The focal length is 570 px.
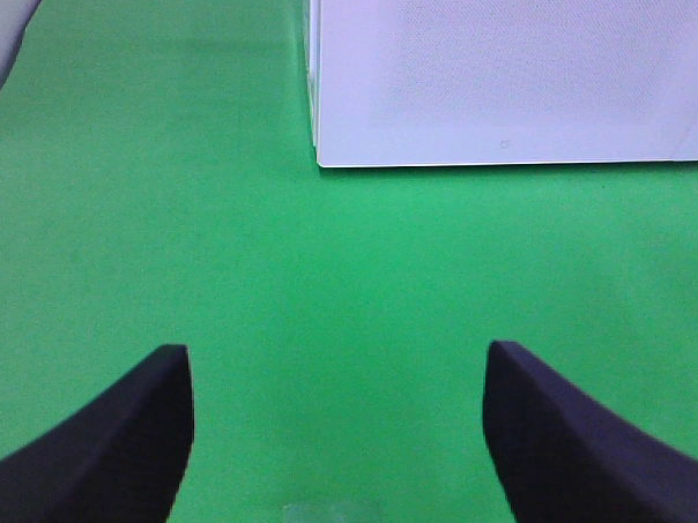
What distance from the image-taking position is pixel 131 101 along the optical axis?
1.986ft

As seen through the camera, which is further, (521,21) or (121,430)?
(521,21)

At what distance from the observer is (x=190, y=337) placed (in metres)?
0.42

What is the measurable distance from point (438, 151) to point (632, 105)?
0.569 feet

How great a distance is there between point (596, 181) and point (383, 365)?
0.963ft

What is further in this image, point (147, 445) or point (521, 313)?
point (521, 313)

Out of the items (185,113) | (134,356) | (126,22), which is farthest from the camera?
(126,22)

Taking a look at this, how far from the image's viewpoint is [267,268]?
0.47m

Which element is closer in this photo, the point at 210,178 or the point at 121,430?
the point at 121,430

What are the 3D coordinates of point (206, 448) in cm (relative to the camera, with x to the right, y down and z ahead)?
(-9.1, 11.9, 37.0)

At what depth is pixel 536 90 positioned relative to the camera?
49.2 cm

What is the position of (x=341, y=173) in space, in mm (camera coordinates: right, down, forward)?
(-7, -84, 544)

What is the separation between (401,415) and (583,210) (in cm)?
26.8

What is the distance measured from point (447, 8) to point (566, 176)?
213 mm

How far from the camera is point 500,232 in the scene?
0.50 meters

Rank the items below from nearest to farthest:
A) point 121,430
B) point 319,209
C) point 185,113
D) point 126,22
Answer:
point 121,430 → point 319,209 → point 185,113 → point 126,22

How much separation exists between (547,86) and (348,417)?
1.062 feet

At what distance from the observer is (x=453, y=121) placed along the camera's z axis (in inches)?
20.14

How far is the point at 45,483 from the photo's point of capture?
0.231 feet

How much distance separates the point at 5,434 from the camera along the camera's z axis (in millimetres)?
370

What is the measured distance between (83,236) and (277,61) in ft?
1.02

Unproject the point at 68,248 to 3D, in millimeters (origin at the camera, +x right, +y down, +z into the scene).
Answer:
(-232, -11, 473)

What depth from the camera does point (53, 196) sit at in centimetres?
51.0
